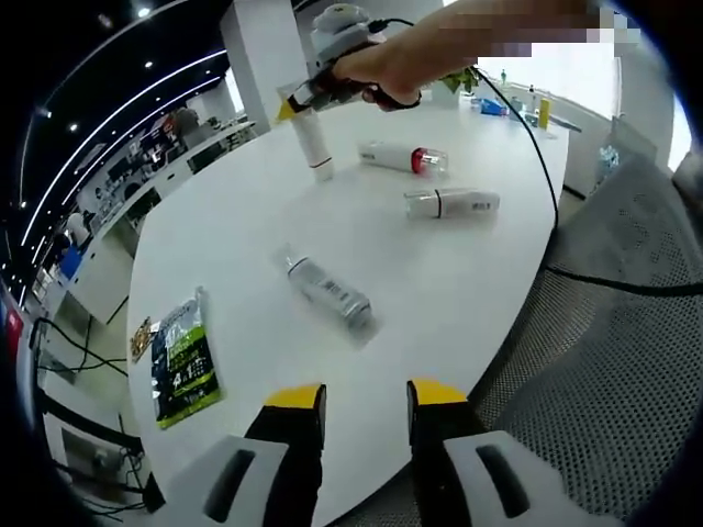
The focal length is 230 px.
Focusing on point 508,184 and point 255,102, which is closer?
point 508,184

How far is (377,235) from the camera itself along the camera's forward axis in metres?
0.26

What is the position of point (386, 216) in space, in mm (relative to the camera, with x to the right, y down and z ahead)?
(30, -76, 282)

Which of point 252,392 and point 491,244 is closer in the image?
point 252,392

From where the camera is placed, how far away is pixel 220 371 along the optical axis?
181 millimetres

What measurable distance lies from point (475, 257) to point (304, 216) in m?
0.23

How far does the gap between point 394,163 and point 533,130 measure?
67.5 cm

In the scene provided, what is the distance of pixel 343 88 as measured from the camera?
0.21 m

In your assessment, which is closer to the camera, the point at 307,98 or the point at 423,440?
the point at 423,440

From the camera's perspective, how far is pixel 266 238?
0.30 metres

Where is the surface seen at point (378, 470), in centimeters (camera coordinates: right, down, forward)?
(1.1, 13.0, 11.7)

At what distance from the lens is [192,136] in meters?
2.15

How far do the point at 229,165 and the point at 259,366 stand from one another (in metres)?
0.77

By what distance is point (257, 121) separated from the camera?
2.13 metres

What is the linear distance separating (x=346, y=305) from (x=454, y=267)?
0.11 meters

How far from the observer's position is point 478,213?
0.26m

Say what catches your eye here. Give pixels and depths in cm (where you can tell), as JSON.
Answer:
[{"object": "small snack pack", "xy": [141, 338]}, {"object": "white tube", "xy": [313, 137], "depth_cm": 31.2}, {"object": "white table", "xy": [242, 220], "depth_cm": 34.8}, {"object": "green packet", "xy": [185, 357], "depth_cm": 19.3}, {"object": "clear silver-labelled bottle", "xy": [326, 291]}, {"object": "grey mesh chair", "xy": [615, 362]}]

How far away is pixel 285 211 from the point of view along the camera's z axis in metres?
0.33
